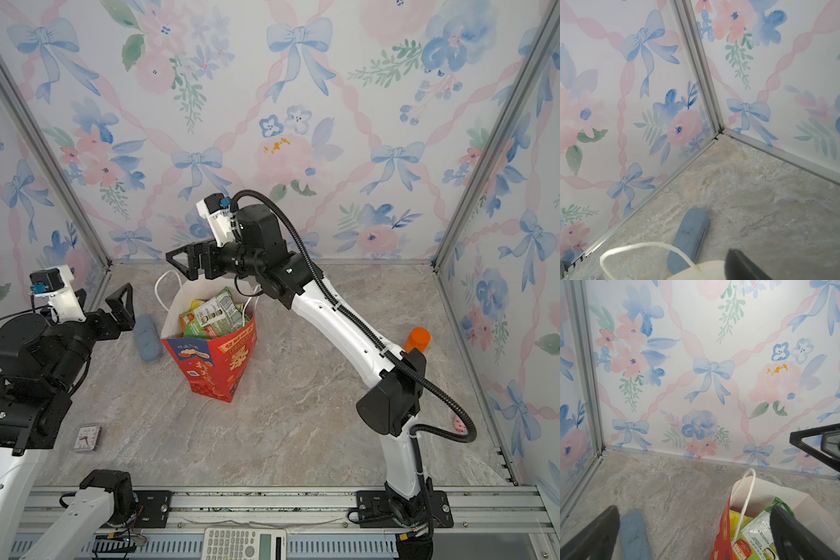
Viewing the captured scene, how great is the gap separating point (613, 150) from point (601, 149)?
0.038 meters

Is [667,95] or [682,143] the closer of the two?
[667,95]

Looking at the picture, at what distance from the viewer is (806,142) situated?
1.887 feet

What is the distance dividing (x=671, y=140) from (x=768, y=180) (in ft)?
1.004

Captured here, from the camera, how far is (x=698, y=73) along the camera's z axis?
63.7 cm

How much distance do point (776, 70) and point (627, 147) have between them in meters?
0.416

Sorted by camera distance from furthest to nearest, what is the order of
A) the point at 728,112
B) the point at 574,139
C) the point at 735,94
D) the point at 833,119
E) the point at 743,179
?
the point at 728,112
the point at 735,94
the point at 743,179
the point at 833,119
the point at 574,139

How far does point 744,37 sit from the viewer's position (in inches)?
19.88

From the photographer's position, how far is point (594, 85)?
441mm

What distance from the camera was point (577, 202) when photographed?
19.69 inches

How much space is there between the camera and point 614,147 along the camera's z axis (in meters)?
0.534

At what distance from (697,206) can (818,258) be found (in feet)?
0.820

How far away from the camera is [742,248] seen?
465 mm

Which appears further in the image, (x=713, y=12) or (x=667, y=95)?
(x=667, y=95)

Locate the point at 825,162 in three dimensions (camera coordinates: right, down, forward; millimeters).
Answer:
(275, 53, 571)

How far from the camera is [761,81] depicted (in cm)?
55.1

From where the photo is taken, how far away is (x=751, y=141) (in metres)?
0.688

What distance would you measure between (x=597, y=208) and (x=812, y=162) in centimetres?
61.2

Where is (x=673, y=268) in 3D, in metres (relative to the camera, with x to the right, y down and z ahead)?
(-0.059, 0.273, 0.426)

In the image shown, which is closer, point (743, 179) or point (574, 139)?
point (574, 139)

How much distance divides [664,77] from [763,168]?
0.367 m

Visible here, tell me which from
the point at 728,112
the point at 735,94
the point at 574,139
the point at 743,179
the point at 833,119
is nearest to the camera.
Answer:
the point at 574,139

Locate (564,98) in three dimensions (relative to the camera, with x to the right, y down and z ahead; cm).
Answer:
(-32.1, -9.7, 39.6)
